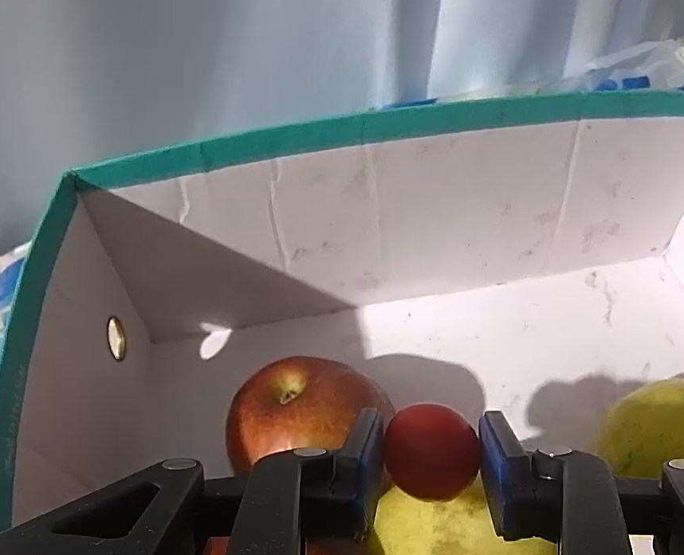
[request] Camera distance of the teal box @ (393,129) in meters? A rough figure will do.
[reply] 0.22 metres
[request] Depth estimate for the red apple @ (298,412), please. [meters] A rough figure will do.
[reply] 0.19 metres
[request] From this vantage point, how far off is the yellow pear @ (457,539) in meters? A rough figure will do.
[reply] 0.16 metres
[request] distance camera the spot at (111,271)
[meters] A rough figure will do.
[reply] 0.24 metres
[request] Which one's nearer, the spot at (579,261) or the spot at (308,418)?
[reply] the spot at (308,418)
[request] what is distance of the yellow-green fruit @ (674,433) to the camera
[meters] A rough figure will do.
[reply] 0.17 metres
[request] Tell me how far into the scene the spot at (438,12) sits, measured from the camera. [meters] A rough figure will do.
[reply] 0.37 metres
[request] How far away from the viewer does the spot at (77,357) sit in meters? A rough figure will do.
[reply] 0.20 metres
